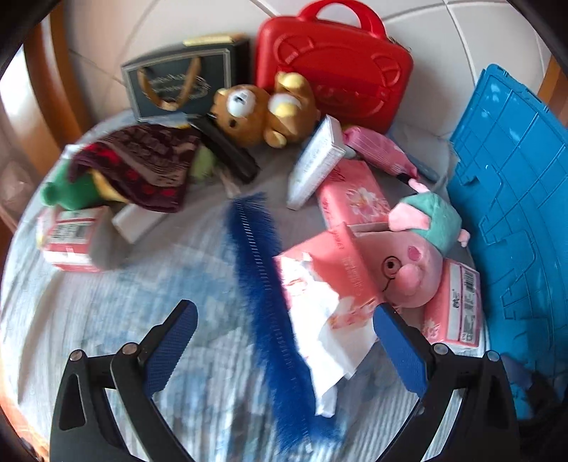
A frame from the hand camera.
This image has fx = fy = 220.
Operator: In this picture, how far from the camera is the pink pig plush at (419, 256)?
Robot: 18.9 cm
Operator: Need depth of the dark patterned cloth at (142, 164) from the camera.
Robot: 21.8 cm
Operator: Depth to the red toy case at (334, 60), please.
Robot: 26.6 cm
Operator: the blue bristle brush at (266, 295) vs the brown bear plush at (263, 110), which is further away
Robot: the brown bear plush
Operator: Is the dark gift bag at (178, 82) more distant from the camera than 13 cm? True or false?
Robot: true
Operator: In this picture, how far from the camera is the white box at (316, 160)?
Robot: 23.5 cm
